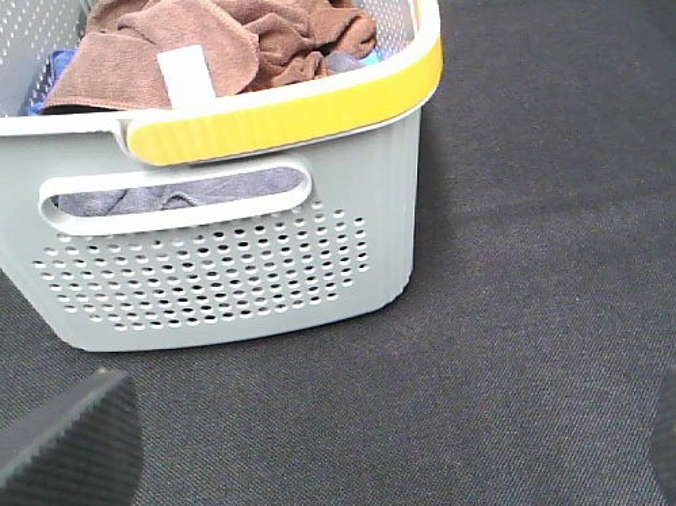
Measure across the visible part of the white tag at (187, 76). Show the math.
True span ≈ 2.5 cm
Opposite edges: (165, 83), (207, 71)
Span in the image = √((207 − 165)² + (83 − 71)²) = 44 px
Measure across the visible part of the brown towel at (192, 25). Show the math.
True span ≈ 23.1 cm
Opposite edges: (87, 30), (370, 17)
Span in the image = √((370 − 87)² + (30 − 17)²) = 283 px
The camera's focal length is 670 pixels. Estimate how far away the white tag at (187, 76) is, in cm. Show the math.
Depth = focal length × true span / span in the image = 670 × 2.5 / 44 = 38.1 cm
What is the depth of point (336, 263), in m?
0.382
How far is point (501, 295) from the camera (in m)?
0.444
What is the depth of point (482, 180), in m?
0.515
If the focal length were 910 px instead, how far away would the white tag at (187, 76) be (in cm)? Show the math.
Depth = focal length × true span / span in the image = 910 × 2.5 / 44 = 51.7 cm
